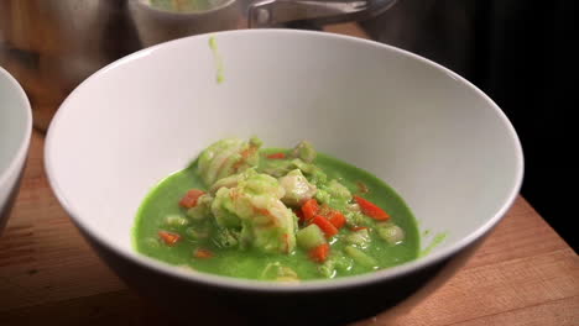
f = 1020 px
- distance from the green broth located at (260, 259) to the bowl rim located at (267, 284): 4 inches
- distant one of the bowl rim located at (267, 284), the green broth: The green broth
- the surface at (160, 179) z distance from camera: 22 inches
